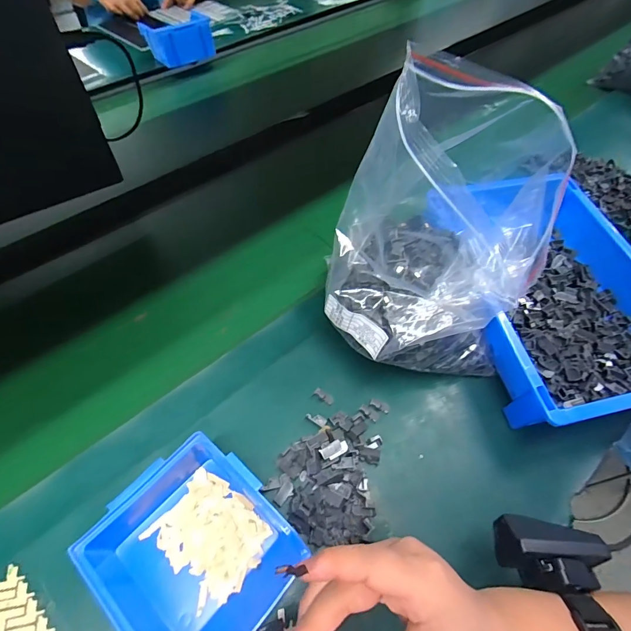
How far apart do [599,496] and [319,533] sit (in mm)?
1096

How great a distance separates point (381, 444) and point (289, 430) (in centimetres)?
9.4

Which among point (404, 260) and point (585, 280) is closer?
point (404, 260)

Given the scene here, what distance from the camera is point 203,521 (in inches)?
13.48

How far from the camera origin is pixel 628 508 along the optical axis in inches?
43.77

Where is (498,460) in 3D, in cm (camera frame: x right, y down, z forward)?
(18.8, 14.9, 39.4)

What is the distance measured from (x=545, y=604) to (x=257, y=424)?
10.35 inches

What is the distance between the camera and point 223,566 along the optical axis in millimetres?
324

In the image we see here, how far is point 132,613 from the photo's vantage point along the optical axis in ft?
1.001

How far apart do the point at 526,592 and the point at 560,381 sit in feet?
0.738

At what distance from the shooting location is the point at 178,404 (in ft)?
1.318

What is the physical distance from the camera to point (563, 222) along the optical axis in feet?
1.714

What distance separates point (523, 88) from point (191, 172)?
21.60 inches

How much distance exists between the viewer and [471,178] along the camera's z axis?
351 mm

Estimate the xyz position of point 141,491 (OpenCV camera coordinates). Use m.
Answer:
(-0.137, 0.139, 0.301)

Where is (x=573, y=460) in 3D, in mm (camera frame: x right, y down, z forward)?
(266, 149, 394)

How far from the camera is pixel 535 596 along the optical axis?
0.805 feet

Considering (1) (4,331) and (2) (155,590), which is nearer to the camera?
(2) (155,590)

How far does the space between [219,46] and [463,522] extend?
1.002 meters

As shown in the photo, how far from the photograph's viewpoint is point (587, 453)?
395mm

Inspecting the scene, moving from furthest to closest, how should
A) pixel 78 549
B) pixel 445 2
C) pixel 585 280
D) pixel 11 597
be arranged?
pixel 445 2
pixel 585 280
pixel 11 597
pixel 78 549

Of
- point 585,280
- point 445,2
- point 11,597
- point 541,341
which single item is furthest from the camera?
point 445,2
